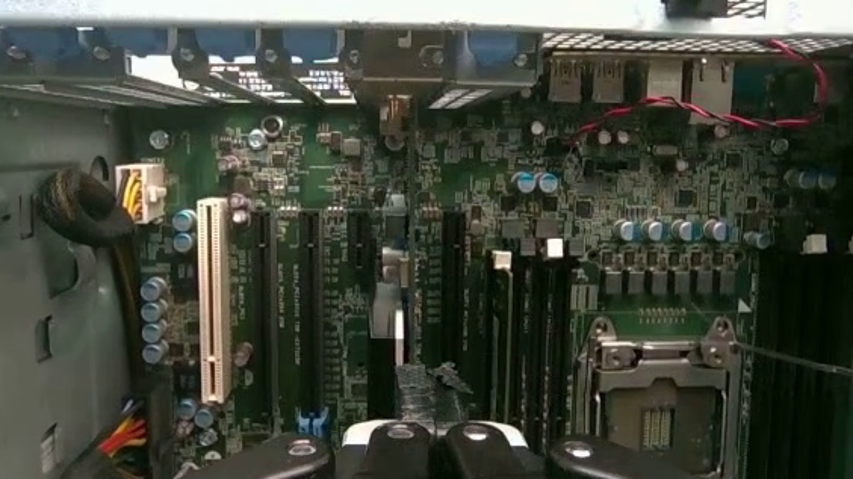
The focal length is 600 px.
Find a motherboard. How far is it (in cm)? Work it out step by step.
Location: (563, 265)
Edges: (140, 254), (756, 274)
Span in pixels = √((756 − 140)² + (274 − 254)²) = 616 px
Physical span ≈ 27.4 cm
Distance = focal length × physical span ÷ span in pixels = 600 × 27.4 ÷ 616 = 26.7 cm
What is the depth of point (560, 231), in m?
0.260
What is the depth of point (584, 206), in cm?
26.0
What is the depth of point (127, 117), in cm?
25.0
